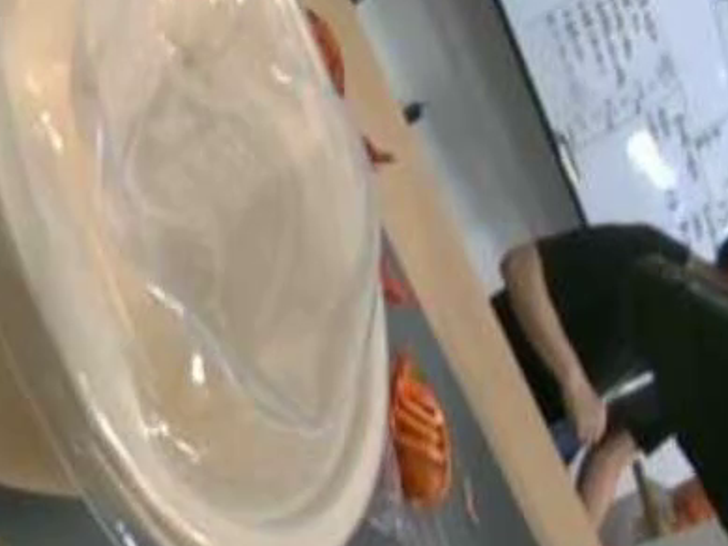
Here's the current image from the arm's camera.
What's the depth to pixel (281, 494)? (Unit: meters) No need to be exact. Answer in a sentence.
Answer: In camera coordinates, pixel (281, 494) has a depth of 0.17 m.
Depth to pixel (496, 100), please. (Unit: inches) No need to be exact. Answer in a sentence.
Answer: Pixel (496, 100) has a depth from the camera of 122 in.
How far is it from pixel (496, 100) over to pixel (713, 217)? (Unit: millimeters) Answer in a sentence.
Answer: The distance separating pixel (496, 100) and pixel (713, 217) is roughly 714 mm.
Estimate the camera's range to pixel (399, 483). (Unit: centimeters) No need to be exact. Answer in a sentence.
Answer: In this image, the depth of pixel (399, 483) is roughly 43 cm.
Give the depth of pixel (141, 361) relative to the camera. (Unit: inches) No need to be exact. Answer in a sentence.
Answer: Pixel (141, 361) has a depth from the camera of 6 in.
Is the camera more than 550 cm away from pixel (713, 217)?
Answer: no
